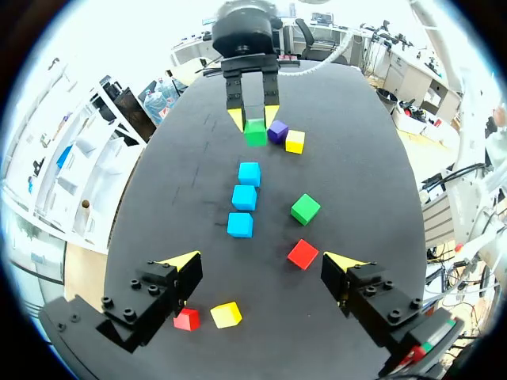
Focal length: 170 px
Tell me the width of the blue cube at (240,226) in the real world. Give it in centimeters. 3.5 centimeters
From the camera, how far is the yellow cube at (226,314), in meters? 0.174 meters
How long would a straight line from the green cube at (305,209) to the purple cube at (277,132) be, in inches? 6.0 inches
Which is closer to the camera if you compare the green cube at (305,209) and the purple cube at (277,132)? The green cube
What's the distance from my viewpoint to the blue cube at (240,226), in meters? 0.227 meters
